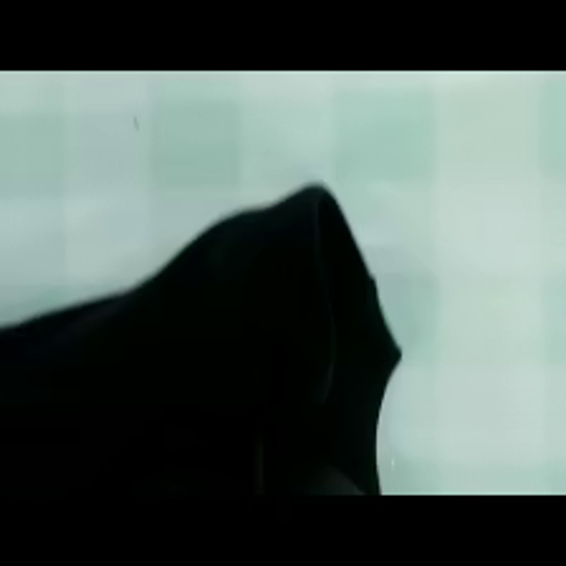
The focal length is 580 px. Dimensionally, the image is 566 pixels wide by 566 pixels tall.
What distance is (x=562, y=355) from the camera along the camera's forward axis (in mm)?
229

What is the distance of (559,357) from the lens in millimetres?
229

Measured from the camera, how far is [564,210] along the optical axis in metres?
0.23

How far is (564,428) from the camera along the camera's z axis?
8.97 inches
